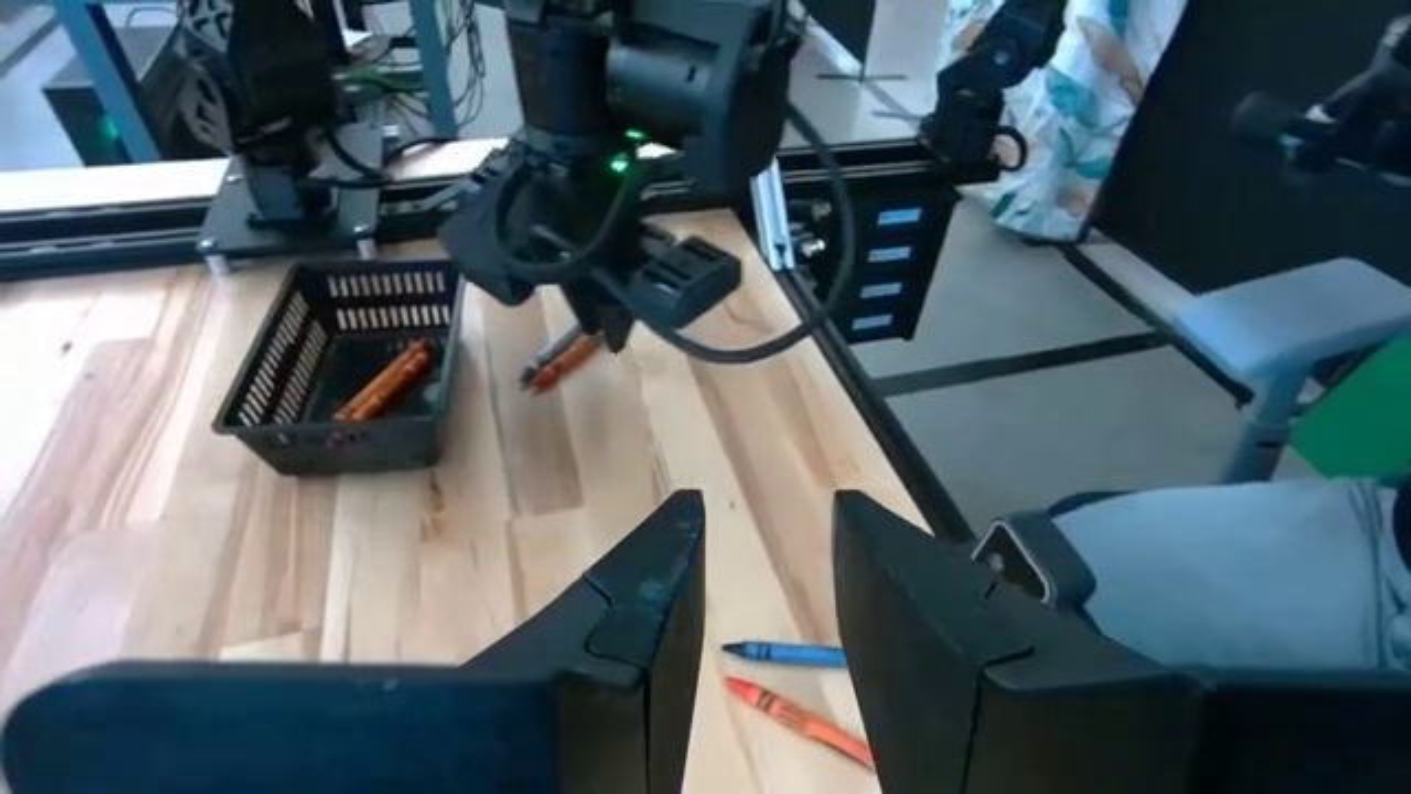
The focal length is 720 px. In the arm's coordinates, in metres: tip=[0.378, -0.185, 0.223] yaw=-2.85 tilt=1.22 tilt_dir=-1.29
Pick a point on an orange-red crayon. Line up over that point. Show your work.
Orange-red crayon: pixel (801, 720)
Spot straight below the gripper: below the picture
Gap right in the picture ≈ 0.037 m
Gap up in the picture ≈ 0.080 m
Picture right, in the arm's axes = (cos(yaw), sin(yaw)) = (cos(-2.85), sin(-2.85)) = (-0.958, -0.287)
Picture up, in the arm's axes = (-sin(yaw), cos(yaw)) = (0.287, -0.958)
Move = gap right × picture right + gap up × picture up = 0.037 × (-0.958, -0.287) + 0.080 × (0.287, -0.958) = (-0.012, -0.087) m
New position = tip + move = (0.378, -0.185) + (-0.012, -0.087) = (0.366, -0.272) m
Distance to move = √((-0.012)² + (-0.087)²) = 0.088 m
Lined up already (within 0.02 m)? 0.088 ≥ 0.02, so no
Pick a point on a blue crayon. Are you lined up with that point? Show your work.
Blue crayon: pixel (761, 651)
Spot straight below the gripper: below the picture
Gap right in the picture ≈ 0.022 m
Gap up in the picture ≈ 0.110 m
Picture right, in the arm's axes = (cos(yaw), sin(yaw)) = (cos(-2.85), sin(-2.85)) = (-0.958, -0.287)
Picture up, in the arm's axes = (-sin(yaw), cos(yaw)) = (0.287, -0.958)
Move = gap right × picture right + gap up × picture up = 0.022 × (-0.958, -0.287) + 0.110 × (0.287, -0.958) = (0.010, -0.112) m
New position = tip + move = (0.378, -0.185) + (0.010, -0.112) = (0.388, -0.297) m
Distance to move = √(0.010² + (-0.112)²) = 0.112 m
Lined up (within 0.02 m)? 0.112 ≥ 0.02, so no
